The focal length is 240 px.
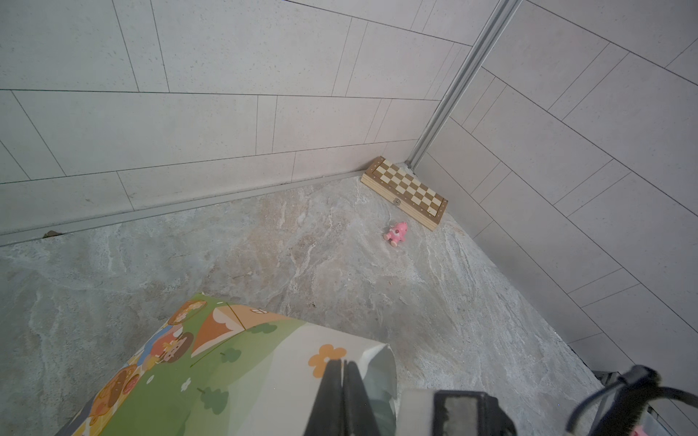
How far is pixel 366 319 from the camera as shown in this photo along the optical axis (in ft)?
1.49

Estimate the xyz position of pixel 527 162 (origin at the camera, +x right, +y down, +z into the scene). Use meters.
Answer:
(0.450, -0.128, 0.645)

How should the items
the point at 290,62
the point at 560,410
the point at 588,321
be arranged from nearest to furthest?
1. the point at 290,62
2. the point at 560,410
3. the point at 588,321

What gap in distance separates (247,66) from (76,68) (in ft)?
0.68

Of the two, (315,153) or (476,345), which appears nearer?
(476,345)

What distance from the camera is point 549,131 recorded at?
60.2 centimetres

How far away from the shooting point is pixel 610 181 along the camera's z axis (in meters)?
0.54

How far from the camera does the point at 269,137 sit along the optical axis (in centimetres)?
51.5

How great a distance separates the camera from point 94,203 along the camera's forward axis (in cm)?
40.1

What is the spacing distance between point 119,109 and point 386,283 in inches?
20.71

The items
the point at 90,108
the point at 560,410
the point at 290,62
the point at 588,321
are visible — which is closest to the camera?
the point at 90,108

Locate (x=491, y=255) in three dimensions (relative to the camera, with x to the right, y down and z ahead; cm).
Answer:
(43.1, 10.8, 75.5)

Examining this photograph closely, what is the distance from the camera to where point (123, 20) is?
291 mm

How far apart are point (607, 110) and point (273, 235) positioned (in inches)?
28.32

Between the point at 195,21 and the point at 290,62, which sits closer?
the point at 195,21

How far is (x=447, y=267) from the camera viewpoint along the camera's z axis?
2.022 ft

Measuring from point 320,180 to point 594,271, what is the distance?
68.3cm

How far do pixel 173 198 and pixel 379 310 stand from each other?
1.531ft

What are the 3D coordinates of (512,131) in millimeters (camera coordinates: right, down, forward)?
(417, -206, 657)

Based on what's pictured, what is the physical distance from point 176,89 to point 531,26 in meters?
0.74

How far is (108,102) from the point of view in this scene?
329 millimetres

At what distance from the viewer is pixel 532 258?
2.214 ft

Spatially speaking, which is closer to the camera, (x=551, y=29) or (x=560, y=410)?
(x=560, y=410)
